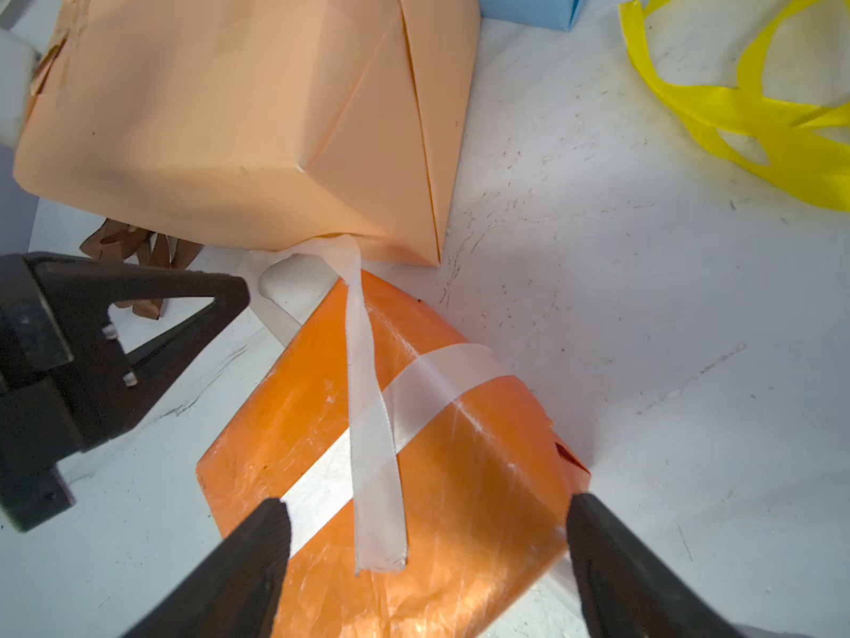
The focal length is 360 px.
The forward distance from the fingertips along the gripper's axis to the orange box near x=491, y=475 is 2 cm.
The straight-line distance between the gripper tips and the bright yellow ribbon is 21 cm.
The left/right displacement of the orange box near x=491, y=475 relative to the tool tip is 2 cm to the right.
